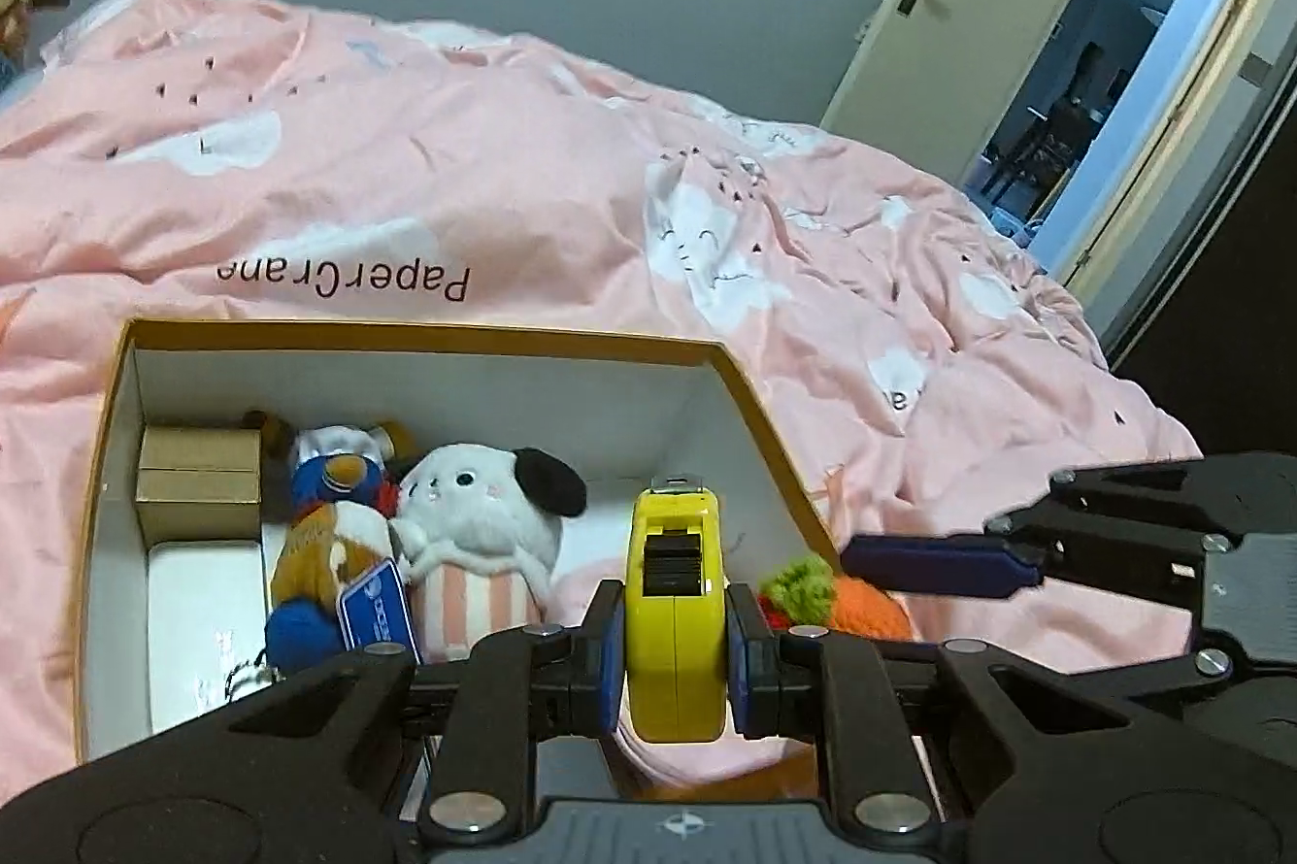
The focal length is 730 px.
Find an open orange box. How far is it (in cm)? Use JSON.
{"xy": [427, 338], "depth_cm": 30.5}
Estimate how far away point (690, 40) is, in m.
1.871
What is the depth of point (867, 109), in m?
2.032
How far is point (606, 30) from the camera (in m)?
1.780
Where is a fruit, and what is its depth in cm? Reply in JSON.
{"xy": [860, 606], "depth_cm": 18.7}
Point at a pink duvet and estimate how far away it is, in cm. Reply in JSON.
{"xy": [484, 167], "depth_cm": 48.5}
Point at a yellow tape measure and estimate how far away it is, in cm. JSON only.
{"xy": [674, 614], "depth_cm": 13.2}
